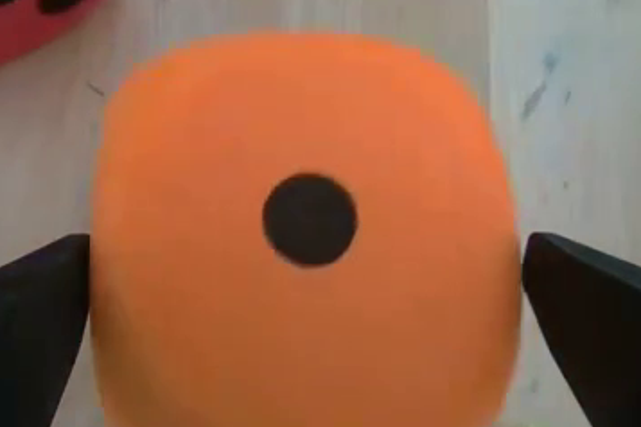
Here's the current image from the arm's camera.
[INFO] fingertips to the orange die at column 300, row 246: 0.4 inches.
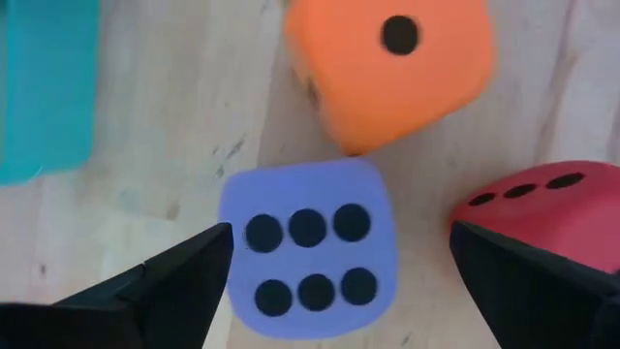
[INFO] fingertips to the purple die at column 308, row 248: 1.0 inches.
